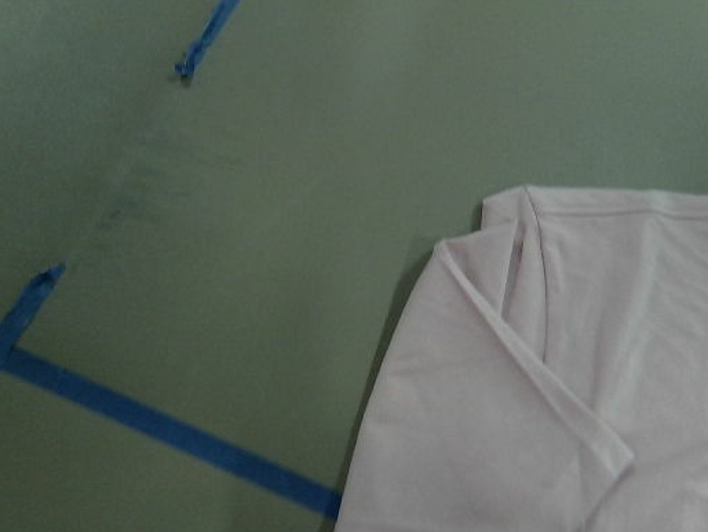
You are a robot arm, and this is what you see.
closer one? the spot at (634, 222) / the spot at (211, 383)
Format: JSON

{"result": "spot at (211, 383)"}

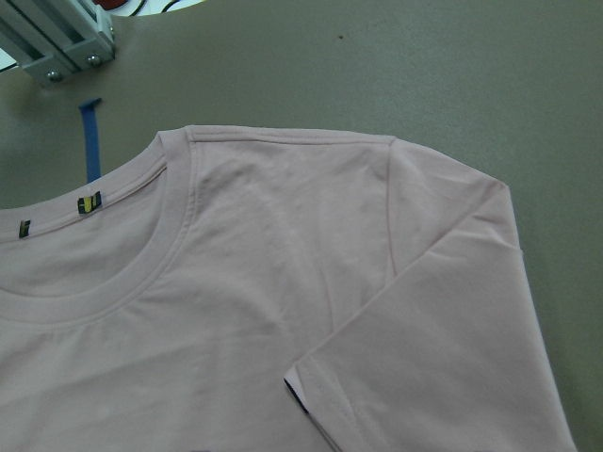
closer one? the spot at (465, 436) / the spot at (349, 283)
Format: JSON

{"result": "spot at (465, 436)"}

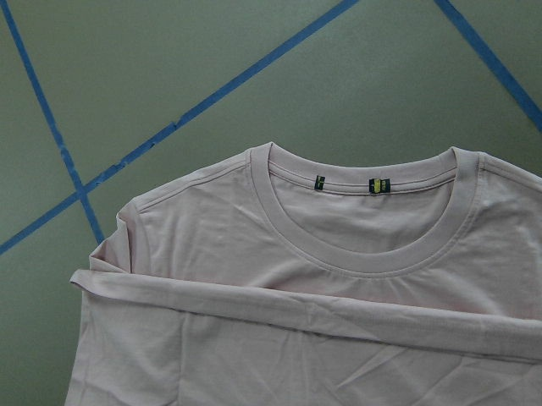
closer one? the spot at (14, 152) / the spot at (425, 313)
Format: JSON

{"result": "spot at (425, 313)"}

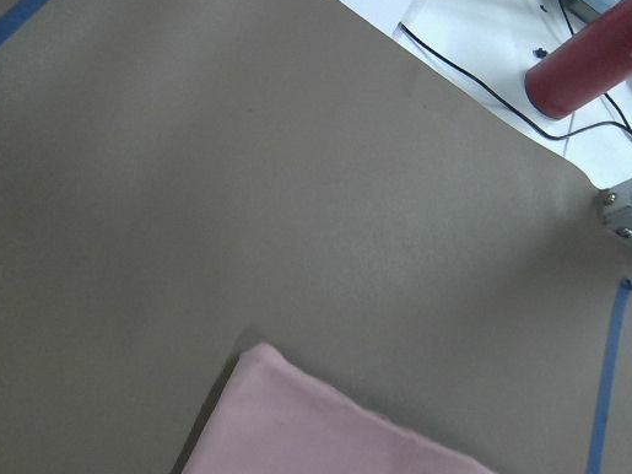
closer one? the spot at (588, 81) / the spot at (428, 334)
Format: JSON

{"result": "spot at (428, 334)"}

